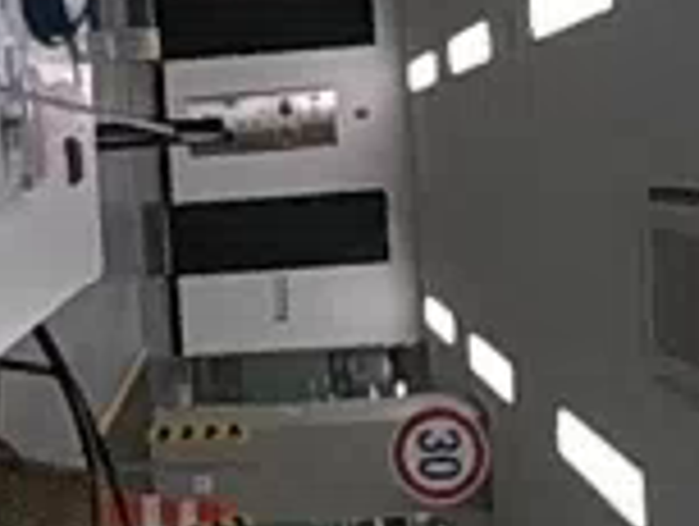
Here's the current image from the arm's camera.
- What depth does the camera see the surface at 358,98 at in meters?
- 8.32 metres
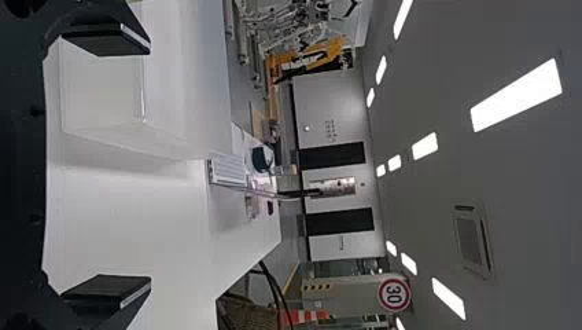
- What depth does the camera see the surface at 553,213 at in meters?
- 2.22 metres
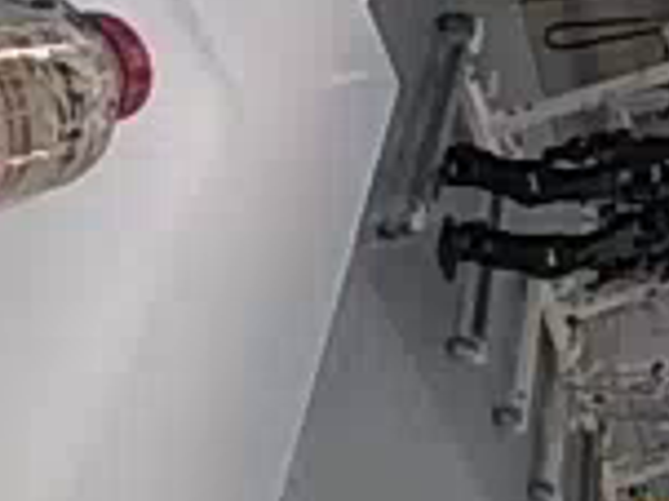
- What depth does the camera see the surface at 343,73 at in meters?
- 0.51 metres
